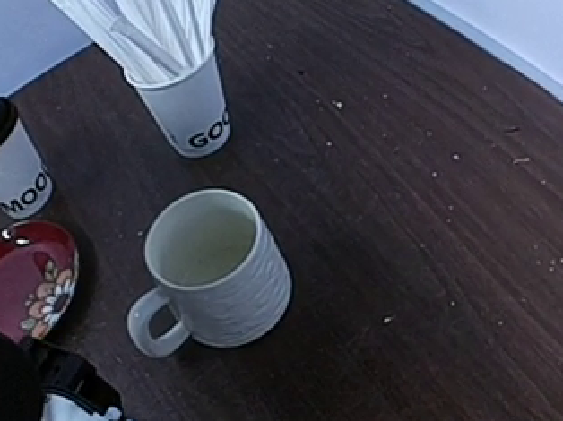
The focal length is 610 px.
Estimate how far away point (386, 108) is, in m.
0.60
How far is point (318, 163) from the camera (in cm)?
56.9
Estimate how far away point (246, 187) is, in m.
0.56
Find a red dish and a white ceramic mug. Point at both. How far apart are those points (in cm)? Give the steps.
Red dish: pixel (18, 280), depth ≈ 52.1 cm
White ceramic mug: pixel (226, 244), depth ≈ 47.9 cm
Difference across the image ≈ 22.7 cm
Depth difference = 52.1 − 47.9 = 4.2 cm
Straight-line distance = √(difference across the image² + depth difference²) = √(22.7² + 4.2²) = 23.1 cm
